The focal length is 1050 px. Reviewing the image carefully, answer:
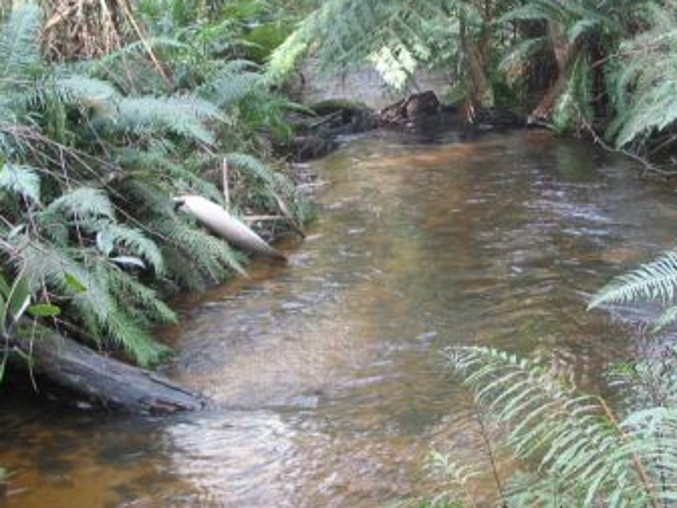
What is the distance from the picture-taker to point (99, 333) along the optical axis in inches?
172

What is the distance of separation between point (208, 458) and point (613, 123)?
187 inches

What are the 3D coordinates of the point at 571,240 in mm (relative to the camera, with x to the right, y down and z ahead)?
(1253, -69, 5585)

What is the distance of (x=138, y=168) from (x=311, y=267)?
103 cm

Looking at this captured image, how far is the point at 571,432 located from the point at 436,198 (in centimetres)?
454

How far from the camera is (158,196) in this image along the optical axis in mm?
5107

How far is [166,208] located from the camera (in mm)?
5106

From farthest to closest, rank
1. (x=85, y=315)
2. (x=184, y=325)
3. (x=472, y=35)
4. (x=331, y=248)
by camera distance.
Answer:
1. (x=472, y=35)
2. (x=331, y=248)
3. (x=184, y=325)
4. (x=85, y=315)

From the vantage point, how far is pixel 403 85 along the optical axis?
9.21 meters

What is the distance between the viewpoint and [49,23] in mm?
6115

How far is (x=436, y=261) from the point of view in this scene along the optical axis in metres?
5.49

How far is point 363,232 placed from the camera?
616cm

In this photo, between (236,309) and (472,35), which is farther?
(472,35)

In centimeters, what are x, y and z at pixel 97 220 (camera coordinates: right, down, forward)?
(-98, -14, 445)

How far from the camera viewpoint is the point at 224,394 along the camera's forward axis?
4125 mm

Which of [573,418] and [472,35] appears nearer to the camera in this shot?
[573,418]

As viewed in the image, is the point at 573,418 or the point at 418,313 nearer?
the point at 573,418

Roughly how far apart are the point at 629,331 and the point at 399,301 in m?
1.15

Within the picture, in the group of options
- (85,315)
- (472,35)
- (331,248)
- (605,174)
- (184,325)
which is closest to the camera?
(85,315)

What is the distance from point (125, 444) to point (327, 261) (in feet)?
7.11

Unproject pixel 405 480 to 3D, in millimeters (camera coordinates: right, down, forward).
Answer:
(211, 700, 3278)

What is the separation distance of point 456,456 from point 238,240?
2.55 meters

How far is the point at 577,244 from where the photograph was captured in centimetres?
549
